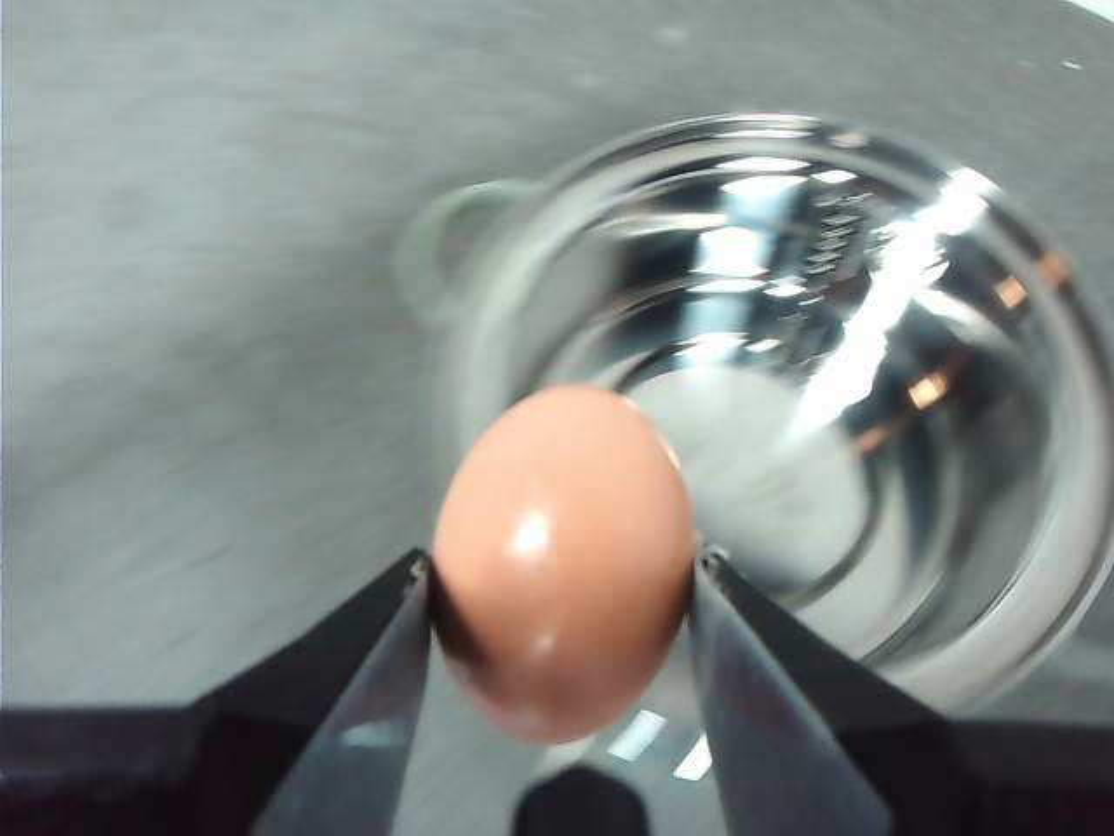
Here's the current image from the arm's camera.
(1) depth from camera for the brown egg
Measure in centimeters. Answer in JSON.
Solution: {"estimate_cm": 11.0}
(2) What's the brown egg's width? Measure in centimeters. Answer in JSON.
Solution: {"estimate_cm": 3.9}
